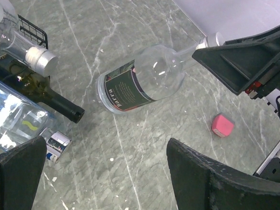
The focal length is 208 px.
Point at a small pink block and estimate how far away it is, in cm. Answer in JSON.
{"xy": [223, 125], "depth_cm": 49.2}
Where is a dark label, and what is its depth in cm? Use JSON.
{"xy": [125, 90], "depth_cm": 33.8}
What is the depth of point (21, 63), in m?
0.357
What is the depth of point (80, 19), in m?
0.532
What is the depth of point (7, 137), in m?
0.218
